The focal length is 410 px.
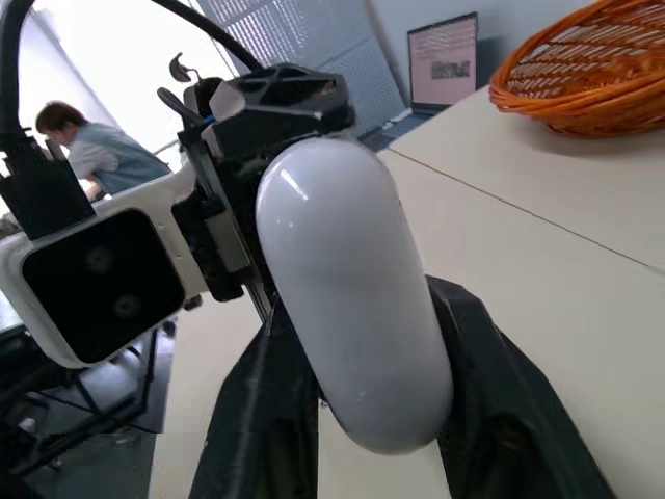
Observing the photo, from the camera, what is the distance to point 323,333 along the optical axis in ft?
0.20

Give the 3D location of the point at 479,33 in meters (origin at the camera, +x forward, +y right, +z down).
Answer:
(0.912, 0.329, -0.496)

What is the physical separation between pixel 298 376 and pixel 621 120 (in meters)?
0.45

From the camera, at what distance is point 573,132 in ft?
1.44

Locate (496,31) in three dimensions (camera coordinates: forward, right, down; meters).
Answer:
(0.864, 0.348, -0.475)

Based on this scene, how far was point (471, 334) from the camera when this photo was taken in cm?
6.8

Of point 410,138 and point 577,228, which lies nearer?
point 577,228

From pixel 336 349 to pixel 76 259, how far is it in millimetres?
117

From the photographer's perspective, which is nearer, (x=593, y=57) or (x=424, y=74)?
(x=593, y=57)

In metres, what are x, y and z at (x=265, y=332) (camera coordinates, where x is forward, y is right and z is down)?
(0.072, -0.013, 0.015)

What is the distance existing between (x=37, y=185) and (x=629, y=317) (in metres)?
0.32

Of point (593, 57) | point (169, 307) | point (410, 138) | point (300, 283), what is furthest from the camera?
point (410, 138)

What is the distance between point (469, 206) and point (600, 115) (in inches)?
5.79

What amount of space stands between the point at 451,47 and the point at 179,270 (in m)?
0.96

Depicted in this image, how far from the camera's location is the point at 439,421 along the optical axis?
6.3cm

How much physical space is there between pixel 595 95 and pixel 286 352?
408mm

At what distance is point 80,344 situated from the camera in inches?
5.44

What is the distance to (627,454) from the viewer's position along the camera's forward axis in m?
0.20

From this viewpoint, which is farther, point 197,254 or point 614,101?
point 614,101

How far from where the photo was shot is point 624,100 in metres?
0.34

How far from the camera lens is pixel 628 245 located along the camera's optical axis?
30.0 centimetres

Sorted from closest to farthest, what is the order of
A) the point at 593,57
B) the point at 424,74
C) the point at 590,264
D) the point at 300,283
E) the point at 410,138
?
the point at 300,283 < the point at 590,264 < the point at 593,57 < the point at 410,138 < the point at 424,74

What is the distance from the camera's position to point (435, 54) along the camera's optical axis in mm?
989
